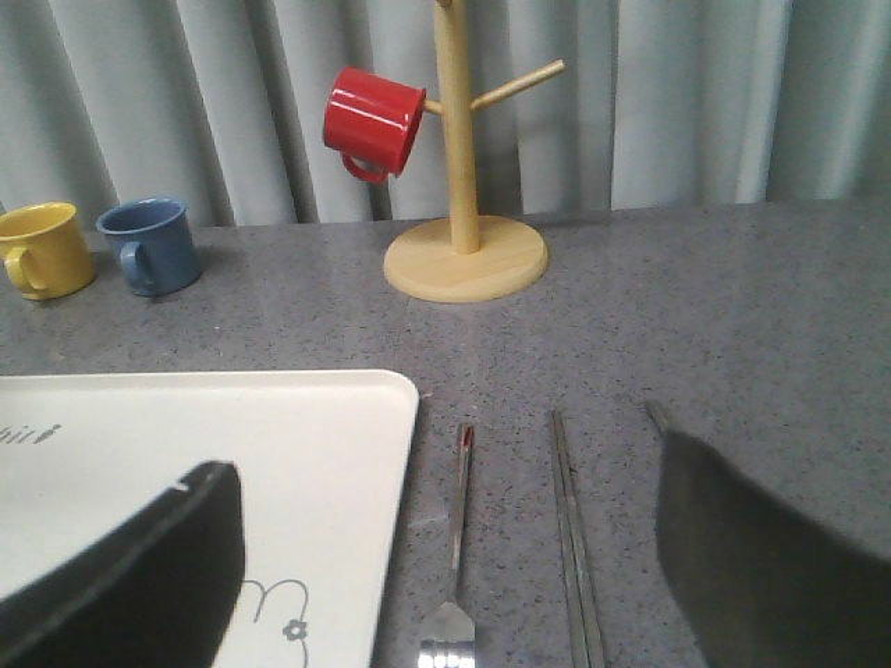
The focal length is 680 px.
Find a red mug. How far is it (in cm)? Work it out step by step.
Location: (372, 112)
Opposite edges: (324, 111), (413, 141)
Size in pixels = √((413 − 324)² + (141 − 111)²) = 94 px
Actual size ≈ 7.2 cm
Depth = focal length × actual size / size in pixels = 680 × 7.2 / 94 = 52.1 cm
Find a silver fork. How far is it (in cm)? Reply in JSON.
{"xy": [447, 629], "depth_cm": 32.1}
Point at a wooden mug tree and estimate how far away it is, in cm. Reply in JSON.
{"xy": [468, 256], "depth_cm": 60.2}
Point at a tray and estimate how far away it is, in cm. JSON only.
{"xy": [316, 441], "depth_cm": 43.2}
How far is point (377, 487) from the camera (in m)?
0.40
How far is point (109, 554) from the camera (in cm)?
8.4
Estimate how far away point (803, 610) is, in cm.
7.5
